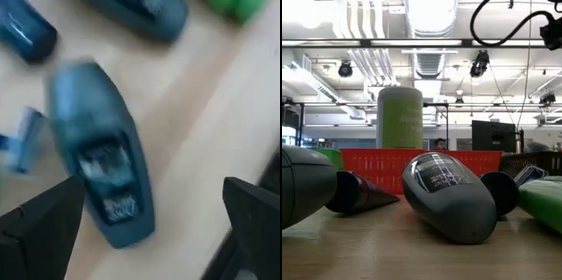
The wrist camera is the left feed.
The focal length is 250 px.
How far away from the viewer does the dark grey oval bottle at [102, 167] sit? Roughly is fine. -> Looks like 13 centimetres.
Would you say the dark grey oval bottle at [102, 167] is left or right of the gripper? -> Left, no doubt.
